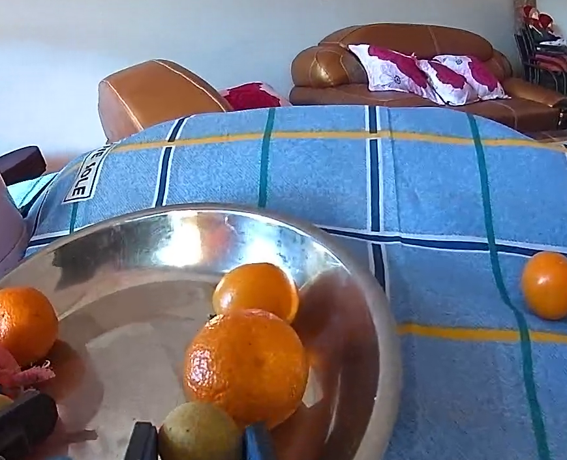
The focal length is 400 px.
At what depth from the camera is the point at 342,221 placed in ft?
0.88

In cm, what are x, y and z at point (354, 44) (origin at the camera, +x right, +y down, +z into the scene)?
(50.5, -121.7, 239.0)

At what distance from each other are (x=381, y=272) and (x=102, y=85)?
1465mm

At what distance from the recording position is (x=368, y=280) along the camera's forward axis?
169 mm

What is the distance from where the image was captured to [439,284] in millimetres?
213

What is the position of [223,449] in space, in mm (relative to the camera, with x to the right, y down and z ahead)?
(-15, 61, 99)

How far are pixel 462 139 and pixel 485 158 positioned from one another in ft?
0.07

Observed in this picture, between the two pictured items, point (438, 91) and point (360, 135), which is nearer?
point (360, 135)

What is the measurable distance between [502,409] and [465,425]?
22 millimetres

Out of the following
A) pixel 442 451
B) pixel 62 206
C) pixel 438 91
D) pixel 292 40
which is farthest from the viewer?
pixel 292 40

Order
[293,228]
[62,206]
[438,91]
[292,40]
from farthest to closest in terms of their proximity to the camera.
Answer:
[292,40], [438,91], [62,206], [293,228]

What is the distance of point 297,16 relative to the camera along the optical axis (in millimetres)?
2429

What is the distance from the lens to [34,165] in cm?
160.4

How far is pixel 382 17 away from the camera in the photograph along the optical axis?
2678mm

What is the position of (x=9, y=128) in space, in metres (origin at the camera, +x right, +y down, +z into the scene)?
(-1.495, -0.692, 1.875)

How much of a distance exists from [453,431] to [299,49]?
8.942ft

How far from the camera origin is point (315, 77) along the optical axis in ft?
7.72

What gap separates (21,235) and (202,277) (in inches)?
8.13

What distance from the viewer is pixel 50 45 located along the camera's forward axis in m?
1.83

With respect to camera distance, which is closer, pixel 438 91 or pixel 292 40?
pixel 438 91

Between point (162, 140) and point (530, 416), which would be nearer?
point (530, 416)

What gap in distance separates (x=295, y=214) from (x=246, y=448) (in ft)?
0.63

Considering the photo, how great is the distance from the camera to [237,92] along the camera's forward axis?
74.78 inches
